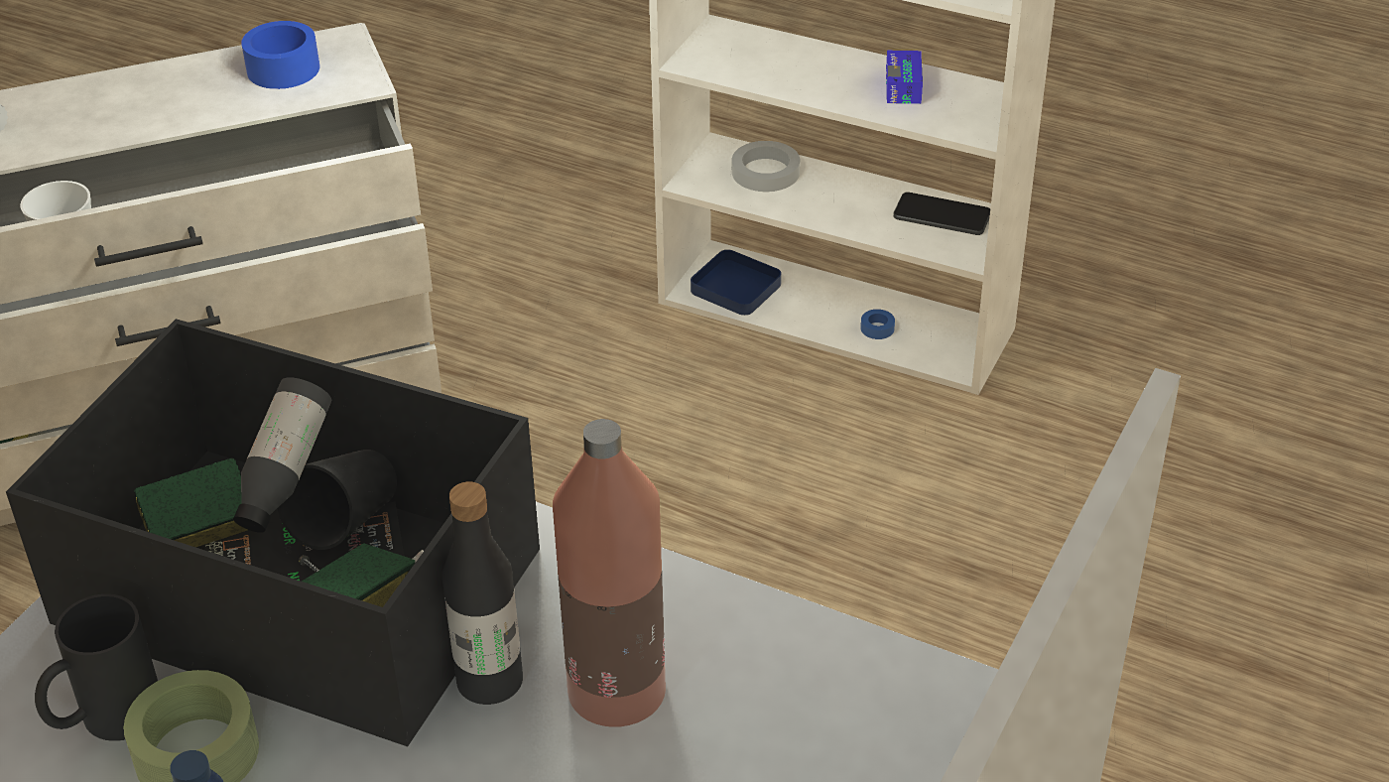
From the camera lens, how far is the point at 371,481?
6.019 ft

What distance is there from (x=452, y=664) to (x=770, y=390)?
142.5cm

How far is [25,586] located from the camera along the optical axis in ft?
9.28

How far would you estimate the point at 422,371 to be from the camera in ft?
9.41

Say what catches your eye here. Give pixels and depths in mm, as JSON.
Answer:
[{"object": "bottle", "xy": [610, 583], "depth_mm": 1614}, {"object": "mug", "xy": [99, 672], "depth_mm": 1669}]

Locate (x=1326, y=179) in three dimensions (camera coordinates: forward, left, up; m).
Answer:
(3.551, -1.140, 0.382)

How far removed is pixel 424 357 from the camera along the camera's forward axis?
9.364 feet

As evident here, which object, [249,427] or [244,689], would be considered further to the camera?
[249,427]

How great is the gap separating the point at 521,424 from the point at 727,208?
138.0 cm

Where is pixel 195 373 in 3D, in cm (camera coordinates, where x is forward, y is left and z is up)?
(193.4, 48.9, 1.7)

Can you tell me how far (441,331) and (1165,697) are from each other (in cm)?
131.4

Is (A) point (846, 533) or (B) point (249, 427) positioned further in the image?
(A) point (846, 533)

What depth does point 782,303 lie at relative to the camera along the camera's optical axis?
3278 millimetres

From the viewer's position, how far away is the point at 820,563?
2.84 meters

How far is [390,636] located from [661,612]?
23.0 centimetres

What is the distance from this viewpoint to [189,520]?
6.001 ft

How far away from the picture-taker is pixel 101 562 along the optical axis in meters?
1.73

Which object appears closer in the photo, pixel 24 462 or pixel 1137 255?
pixel 24 462
